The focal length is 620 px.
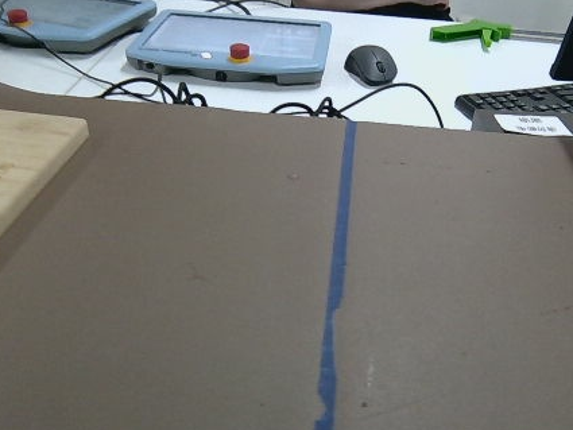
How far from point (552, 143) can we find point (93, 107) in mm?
444

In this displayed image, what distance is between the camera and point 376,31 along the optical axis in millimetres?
1135

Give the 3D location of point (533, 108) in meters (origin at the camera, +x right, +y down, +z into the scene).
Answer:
(0.346, -0.150, 0.850)

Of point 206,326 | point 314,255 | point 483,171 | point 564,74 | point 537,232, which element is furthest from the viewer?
point 564,74

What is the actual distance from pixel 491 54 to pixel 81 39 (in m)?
0.676

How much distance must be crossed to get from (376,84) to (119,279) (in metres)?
0.619

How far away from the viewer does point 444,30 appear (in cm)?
111.6

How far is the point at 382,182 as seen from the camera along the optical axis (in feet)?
1.712

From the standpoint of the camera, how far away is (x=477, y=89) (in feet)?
3.083

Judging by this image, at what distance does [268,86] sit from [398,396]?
0.648 meters

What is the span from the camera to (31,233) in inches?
17.78

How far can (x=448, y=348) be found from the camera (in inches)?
14.59

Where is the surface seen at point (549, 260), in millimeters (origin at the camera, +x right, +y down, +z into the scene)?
(191, 33, 441)

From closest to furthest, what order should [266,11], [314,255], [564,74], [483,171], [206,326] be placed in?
1. [206,326]
2. [314,255]
3. [483,171]
4. [564,74]
5. [266,11]

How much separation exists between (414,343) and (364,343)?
0.100ft

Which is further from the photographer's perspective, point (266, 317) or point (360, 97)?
point (360, 97)

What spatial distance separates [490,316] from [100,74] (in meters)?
0.725

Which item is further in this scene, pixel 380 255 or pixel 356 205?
pixel 356 205

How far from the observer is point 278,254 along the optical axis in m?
0.441

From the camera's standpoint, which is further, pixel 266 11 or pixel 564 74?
pixel 266 11

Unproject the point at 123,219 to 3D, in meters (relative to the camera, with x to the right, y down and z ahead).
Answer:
(-0.119, 0.003, 0.469)

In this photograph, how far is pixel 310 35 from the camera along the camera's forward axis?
40.22 inches

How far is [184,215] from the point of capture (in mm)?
476
